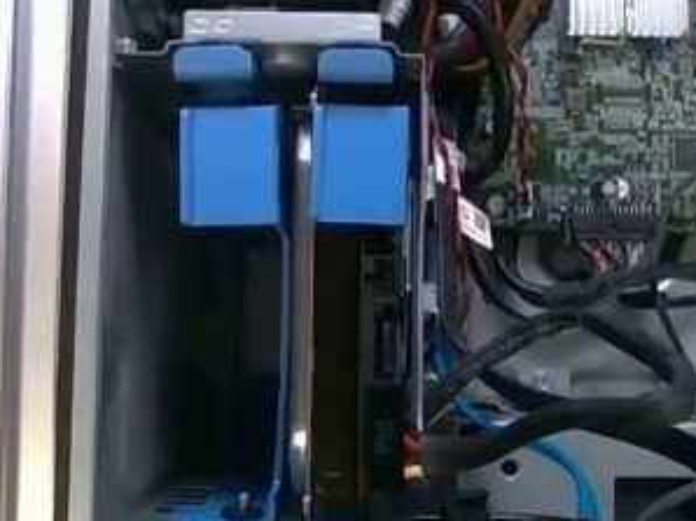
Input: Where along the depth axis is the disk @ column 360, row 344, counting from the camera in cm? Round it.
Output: Approx. 20 centimeters
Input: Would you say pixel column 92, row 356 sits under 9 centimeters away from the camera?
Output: No
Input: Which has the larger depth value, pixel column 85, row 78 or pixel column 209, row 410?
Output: Pixel column 209, row 410
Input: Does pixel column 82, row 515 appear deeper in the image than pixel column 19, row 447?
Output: No
